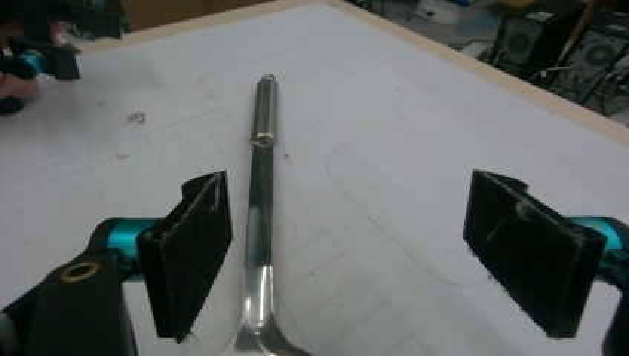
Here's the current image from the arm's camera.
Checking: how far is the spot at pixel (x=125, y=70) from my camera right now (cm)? 37.6 centimetres.
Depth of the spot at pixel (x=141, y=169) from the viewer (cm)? 25.8 centimetres.
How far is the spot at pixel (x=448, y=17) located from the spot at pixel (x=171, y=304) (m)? 2.677 metres.
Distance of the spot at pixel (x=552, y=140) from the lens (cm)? 28.0 centimetres.
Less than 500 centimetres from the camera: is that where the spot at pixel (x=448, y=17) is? Yes.
